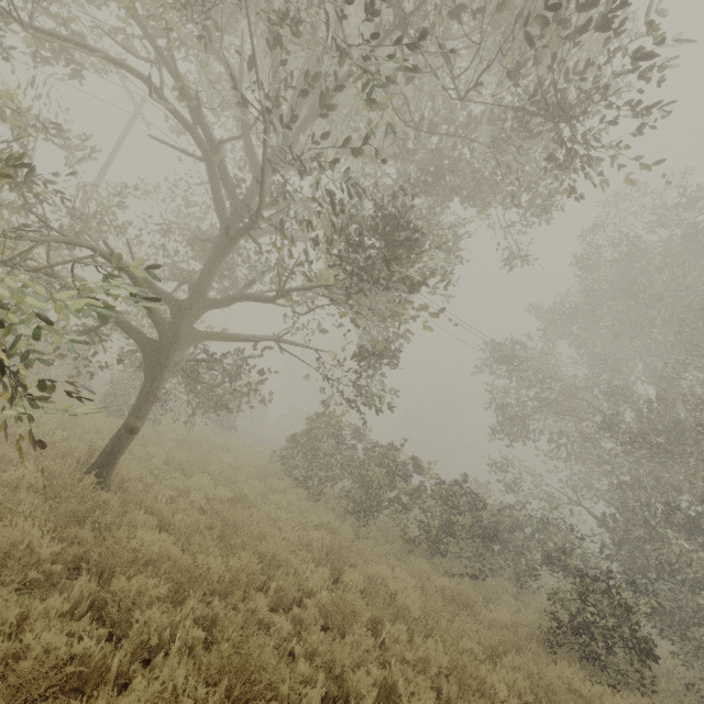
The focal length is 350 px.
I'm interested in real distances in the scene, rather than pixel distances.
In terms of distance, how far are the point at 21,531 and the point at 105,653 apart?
1.67 metres

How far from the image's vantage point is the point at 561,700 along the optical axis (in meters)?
5.56

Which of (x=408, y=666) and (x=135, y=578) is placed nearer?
(x=135, y=578)

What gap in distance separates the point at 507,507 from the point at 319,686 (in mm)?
11651

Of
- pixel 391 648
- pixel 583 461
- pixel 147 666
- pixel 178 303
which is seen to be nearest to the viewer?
pixel 147 666

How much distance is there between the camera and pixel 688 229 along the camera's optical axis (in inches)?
482

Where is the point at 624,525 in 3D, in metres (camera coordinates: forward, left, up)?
(10.77, -8.33, -5.30)

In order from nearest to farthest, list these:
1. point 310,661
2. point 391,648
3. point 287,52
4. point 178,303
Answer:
point 310,661 < point 287,52 < point 391,648 < point 178,303

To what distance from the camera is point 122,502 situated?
6566 mm

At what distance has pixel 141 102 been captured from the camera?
1466cm

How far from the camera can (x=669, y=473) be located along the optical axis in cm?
955

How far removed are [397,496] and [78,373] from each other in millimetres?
9944

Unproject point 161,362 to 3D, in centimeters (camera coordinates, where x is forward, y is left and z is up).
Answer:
(720, 390, -21)

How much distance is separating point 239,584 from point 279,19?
7.69 meters

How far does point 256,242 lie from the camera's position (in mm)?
7145

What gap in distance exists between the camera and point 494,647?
667 cm

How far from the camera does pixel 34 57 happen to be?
6.39 metres

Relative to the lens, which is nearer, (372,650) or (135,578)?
(135,578)

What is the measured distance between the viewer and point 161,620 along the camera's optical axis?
12.7 ft

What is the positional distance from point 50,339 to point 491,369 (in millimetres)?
18058

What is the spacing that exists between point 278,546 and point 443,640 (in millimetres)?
3424

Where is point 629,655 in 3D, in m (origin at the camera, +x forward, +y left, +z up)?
(7.39, -5.83, -6.36)

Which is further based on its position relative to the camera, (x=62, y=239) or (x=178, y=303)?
(x=178, y=303)
